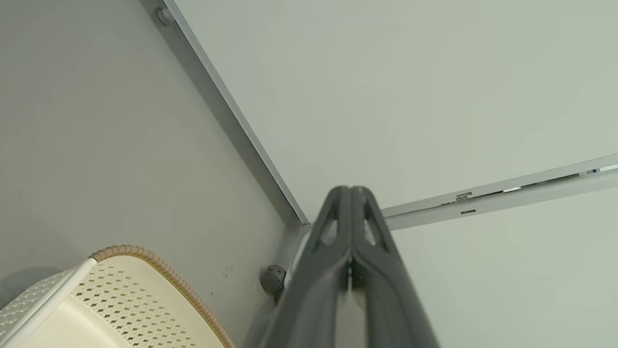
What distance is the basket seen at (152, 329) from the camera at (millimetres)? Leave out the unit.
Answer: 523
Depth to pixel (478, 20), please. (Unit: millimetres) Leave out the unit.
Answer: 621
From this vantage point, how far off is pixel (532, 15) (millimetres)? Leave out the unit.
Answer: 596
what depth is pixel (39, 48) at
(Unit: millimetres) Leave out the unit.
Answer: 550
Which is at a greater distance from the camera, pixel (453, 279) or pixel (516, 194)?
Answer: pixel (453, 279)
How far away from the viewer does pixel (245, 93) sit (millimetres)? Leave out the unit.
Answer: 799
